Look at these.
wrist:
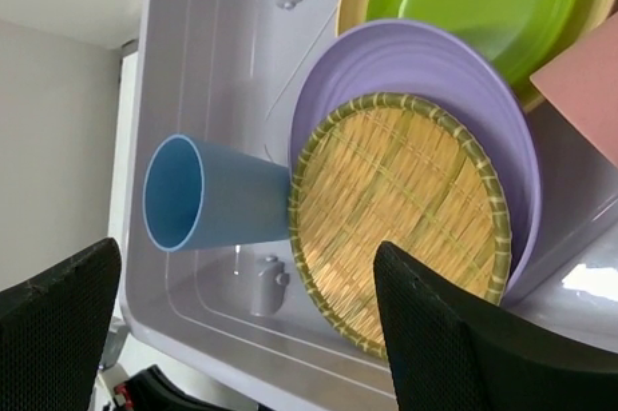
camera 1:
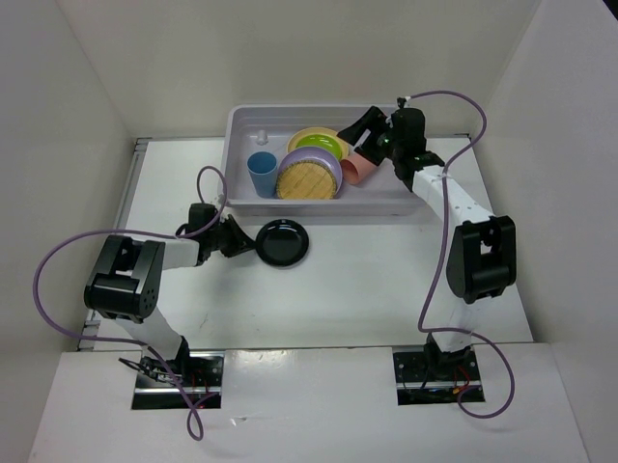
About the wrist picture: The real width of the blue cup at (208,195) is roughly seven centimetres.
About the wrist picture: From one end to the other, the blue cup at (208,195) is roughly twelve centimetres.
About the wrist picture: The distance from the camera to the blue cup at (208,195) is thirty-six centimetres.
